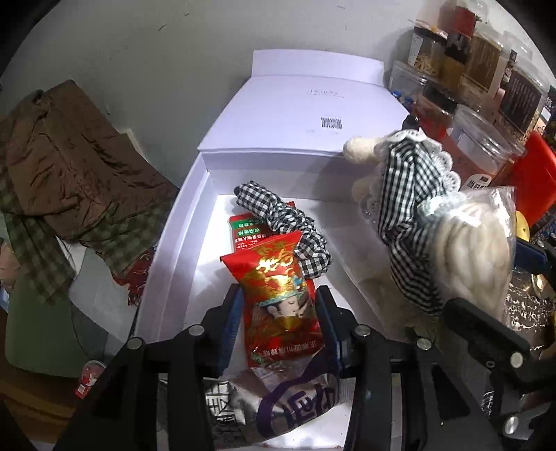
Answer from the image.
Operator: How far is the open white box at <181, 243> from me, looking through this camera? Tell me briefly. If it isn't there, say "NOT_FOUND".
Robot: Approximately 142 millimetres.
